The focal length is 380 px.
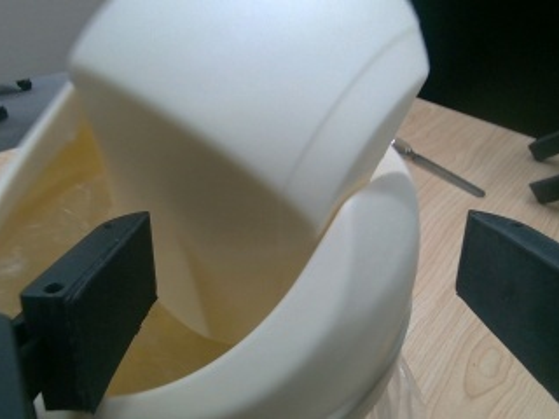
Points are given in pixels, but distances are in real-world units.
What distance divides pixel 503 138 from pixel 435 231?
0.246 meters

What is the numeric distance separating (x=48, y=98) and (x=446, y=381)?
210.5cm

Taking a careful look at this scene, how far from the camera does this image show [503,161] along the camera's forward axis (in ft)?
1.510

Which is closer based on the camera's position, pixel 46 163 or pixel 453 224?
pixel 46 163

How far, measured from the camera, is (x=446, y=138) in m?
0.496

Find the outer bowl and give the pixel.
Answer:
[351,288]

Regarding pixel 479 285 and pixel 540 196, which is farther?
pixel 540 196

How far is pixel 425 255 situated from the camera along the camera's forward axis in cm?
32.5

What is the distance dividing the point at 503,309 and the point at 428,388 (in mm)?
180

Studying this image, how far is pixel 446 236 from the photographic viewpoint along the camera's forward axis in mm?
346

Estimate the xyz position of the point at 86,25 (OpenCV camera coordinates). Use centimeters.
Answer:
(-66.3, -63.3, 127.2)

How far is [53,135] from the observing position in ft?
0.379

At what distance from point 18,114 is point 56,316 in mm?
2024

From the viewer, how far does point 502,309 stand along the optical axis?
0.084 meters

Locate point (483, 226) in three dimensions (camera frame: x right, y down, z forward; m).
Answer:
(0.048, 0.004, 0.090)

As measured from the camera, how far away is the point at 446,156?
0.461 meters

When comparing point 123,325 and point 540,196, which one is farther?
point 540,196

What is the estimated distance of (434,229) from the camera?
0.353 metres
